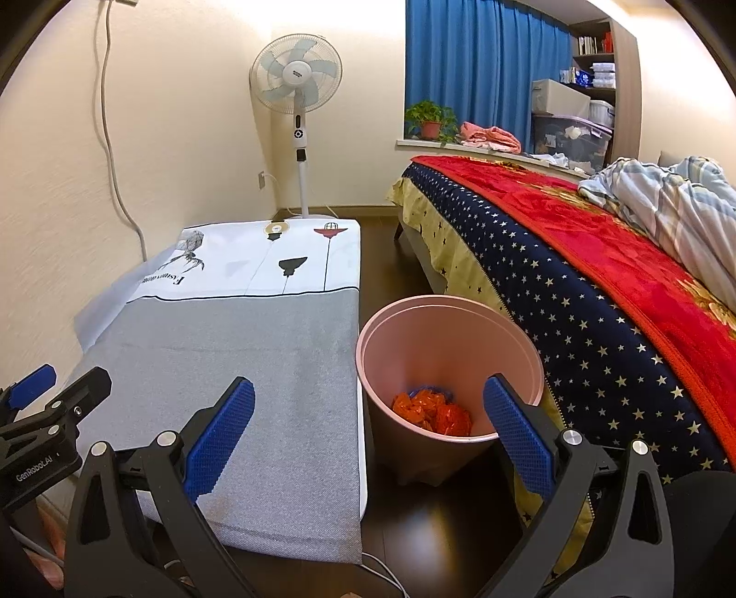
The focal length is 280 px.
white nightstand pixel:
Not found
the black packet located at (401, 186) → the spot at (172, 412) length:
Not visible
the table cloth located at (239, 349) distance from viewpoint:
33.5 cm
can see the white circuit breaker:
No
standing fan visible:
Yes
